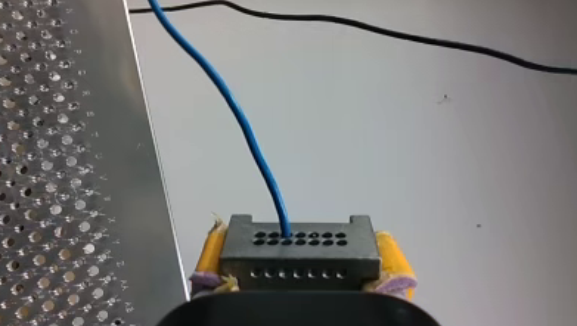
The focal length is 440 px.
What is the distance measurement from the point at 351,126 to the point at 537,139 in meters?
0.662

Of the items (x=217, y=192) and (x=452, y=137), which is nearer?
(x=217, y=192)

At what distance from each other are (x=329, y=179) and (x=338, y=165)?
0.153ft

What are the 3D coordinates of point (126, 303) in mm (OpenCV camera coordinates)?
(-145, 125, 397)

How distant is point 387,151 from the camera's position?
1.274m

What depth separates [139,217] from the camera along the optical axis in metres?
0.412

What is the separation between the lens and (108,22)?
43.4 cm

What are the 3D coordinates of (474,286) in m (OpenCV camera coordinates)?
(0.545, 0.364, 1.289)

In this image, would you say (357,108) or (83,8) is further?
(357,108)

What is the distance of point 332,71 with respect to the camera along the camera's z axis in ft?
4.157

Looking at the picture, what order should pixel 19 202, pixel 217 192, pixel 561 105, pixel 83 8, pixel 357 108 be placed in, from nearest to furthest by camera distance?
pixel 19 202
pixel 83 8
pixel 217 192
pixel 357 108
pixel 561 105

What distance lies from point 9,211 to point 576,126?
1.663m

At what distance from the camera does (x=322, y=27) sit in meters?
1.286

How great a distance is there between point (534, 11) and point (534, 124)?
0.408 m

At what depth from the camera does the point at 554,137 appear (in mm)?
1467

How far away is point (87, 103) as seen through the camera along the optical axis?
0.416 metres

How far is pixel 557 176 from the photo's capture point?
144.6cm

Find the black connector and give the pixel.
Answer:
(301, 257)
